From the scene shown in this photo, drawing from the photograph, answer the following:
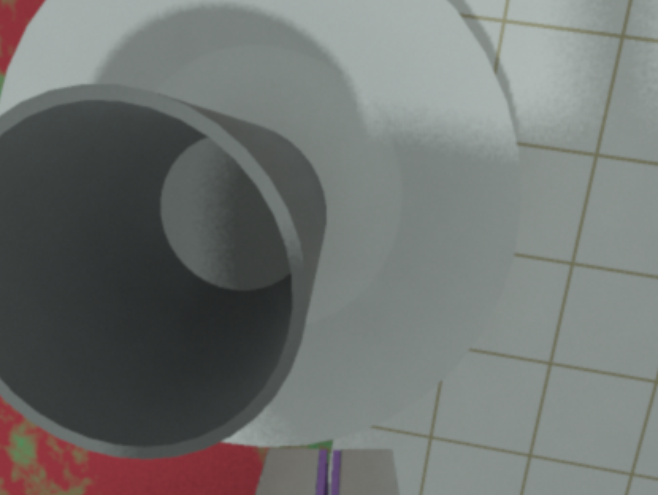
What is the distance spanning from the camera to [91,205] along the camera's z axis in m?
0.20

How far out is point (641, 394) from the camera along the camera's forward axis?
230mm

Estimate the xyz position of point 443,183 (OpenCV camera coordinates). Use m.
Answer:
(0.034, -0.019, 0.214)

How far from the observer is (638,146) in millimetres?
214

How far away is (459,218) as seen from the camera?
0.21 m

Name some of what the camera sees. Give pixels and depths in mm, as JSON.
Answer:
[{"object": "plate", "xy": [346, 100], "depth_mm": 221}, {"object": "cup", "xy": [130, 265], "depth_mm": 215}]

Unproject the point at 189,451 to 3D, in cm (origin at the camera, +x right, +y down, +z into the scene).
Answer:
(-3.0, 4.4, 15.7)

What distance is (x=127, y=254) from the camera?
21.5cm

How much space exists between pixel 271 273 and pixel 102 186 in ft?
0.19

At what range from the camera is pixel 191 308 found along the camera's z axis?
0.22 meters

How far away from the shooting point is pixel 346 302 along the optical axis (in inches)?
9.26

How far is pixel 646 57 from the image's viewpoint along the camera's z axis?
8.19 inches
